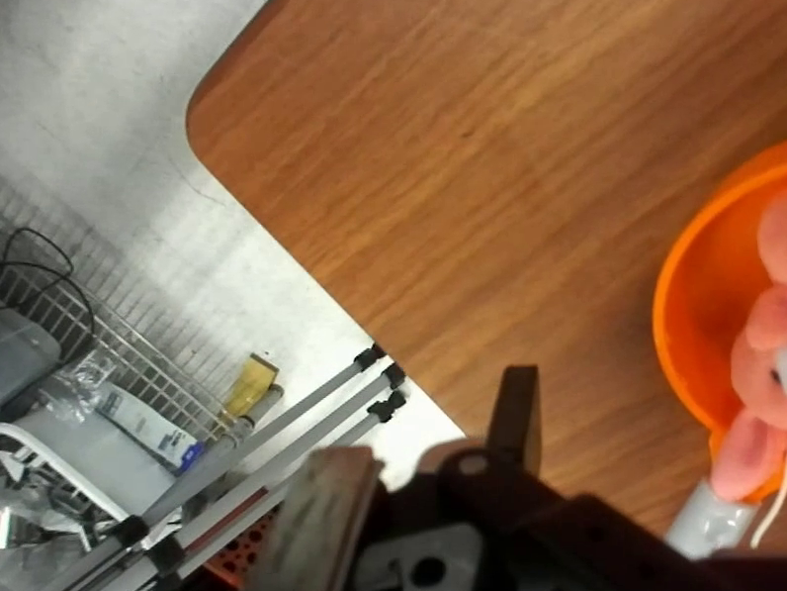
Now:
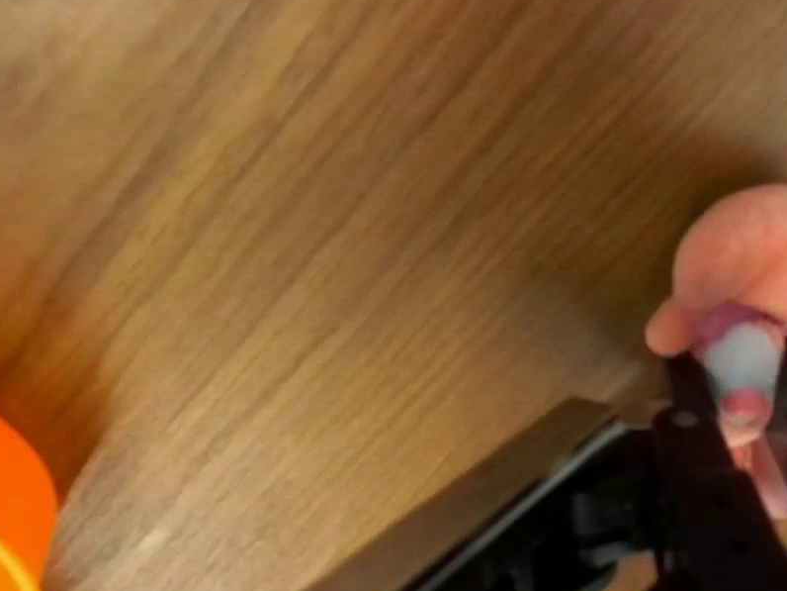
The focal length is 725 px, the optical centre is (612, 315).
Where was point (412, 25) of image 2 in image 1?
out of view
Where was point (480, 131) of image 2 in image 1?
out of view
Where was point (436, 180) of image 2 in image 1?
out of view
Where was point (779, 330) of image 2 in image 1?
moved
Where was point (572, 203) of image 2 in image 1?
out of view
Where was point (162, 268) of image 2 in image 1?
out of view
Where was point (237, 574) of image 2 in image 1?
out of view
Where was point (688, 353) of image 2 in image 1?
moved
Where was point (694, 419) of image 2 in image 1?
on the gripper
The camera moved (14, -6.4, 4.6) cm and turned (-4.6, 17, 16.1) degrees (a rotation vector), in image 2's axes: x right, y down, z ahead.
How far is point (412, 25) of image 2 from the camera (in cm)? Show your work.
Same point in image 1: out of view, so can't triangulate
Depth ≈ 12.9 cm
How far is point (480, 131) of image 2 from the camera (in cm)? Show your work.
Same point in image 1: out of view, so can't triangulate
Depth ≈ 14.2 cm
